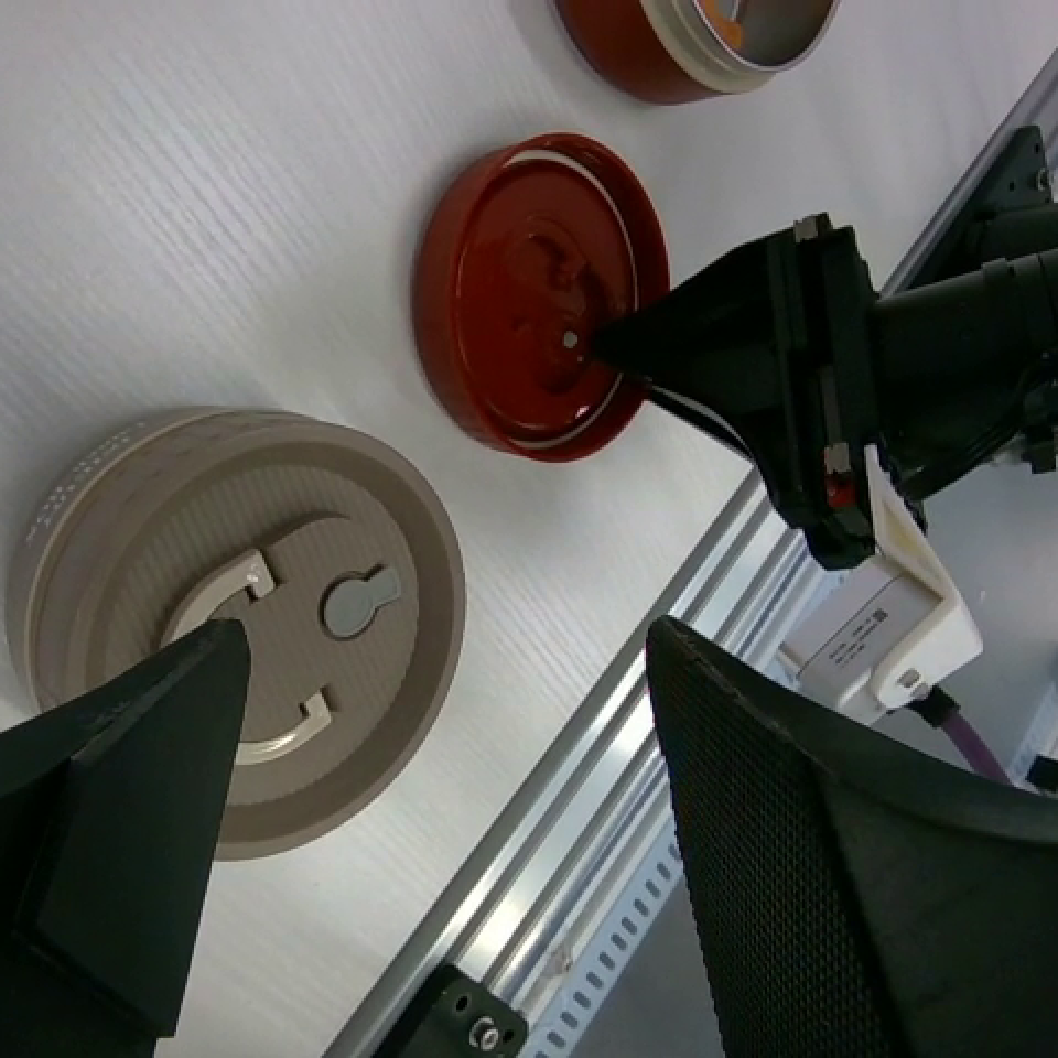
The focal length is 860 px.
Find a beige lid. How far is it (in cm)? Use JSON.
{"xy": [283, 523], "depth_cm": 21.6}
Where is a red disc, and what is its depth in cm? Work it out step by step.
Location: (543, 243)
Endpoints: (503, 448), (574, 134)
Apparent span = √((574 - 503)² + (448 - 134)²) = 322 px
Actual span ≈ 11.5 cm
Distance from the camera = focal length · actual span / apparent span = 860 · 11.5 / 322 = 30.7 cm
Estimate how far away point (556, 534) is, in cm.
36.1
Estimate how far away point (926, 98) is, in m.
0.476
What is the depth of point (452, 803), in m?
0.352
